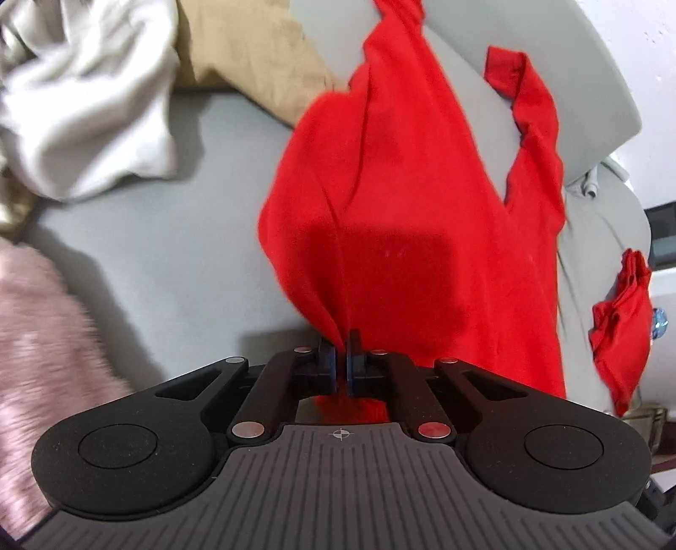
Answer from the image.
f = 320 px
camera-to-spot at column 199, row 84 distance - 151mm
the spot at column 482, row 147/the spot at column 113, row 210 farther from lens - the spot at column 482, row 147
distance from the grey sofa seat at column 178, row 262 to the tan garment at column 254, row 54 - 132mm
measured depth of the grey sofa seat at column 178, row 262 - 142mm
